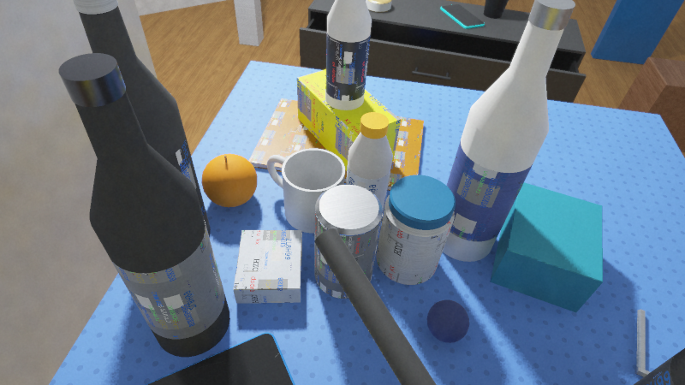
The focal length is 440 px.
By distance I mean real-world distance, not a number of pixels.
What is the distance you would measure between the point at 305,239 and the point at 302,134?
0.640ft

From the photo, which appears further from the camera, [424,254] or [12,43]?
[12,43]

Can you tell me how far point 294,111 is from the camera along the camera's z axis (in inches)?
28.08

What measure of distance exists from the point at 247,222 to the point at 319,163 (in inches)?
4.67

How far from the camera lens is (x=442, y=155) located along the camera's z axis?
670mm

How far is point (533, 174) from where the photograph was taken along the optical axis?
648 millimetres

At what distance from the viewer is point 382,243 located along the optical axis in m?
0.486

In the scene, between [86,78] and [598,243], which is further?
[598,243]

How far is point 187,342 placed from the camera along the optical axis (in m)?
0.416

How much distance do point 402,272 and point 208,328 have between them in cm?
21.0

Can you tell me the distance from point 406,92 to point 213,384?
0.568 metres

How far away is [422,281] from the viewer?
1.640 feet

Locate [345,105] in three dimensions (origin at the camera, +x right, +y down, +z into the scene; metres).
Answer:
(0.004, -0.117, 0.590)

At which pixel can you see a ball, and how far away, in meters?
[448,321], 0.434 meters

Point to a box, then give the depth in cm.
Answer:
(269, 267), 48.1 cm

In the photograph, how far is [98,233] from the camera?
0.307 meters

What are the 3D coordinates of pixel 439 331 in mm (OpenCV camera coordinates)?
(97, 139, 438)

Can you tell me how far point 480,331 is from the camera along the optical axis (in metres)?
0.471

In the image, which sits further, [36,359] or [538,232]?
[36,359]

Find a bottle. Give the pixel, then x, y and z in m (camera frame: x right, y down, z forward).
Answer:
[147,216], at (-0.133, 0.016, 0.299)
